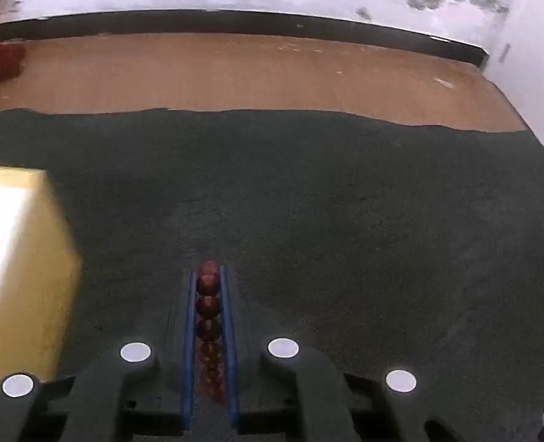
- does the spot at pixel <383, 276> exceed 630 mm in distance from the camera
- no
- Q: distance between the spot at pixel <346, 28> and the spot at pixel <383, 276>? Answer in a sentence.
- The real-world distance between the spot at pixel <346, 28> and the spot at pixel <383, 276> is approximately 1439 mm.
- Report the depth value at the spot at pixel <136, 88>. Answer in a sentence.
- The range from the camera to the spot at pixel <136, 88> is 1101 mm.
